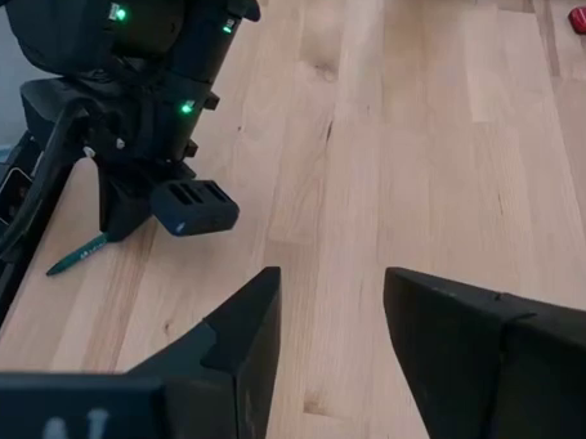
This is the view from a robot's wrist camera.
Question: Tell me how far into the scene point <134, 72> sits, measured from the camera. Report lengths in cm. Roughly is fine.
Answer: Roughly 26 cm.

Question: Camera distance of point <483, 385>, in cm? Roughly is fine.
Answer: Roughly 6 cm.

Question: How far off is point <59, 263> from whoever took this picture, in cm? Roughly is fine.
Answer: Roughly 34 cm.

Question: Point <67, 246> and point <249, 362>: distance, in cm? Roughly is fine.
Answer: Roughly 34 cm.

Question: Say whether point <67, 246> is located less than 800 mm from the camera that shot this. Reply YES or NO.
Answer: YES.

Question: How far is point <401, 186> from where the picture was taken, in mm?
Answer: Roughly 393 mm.

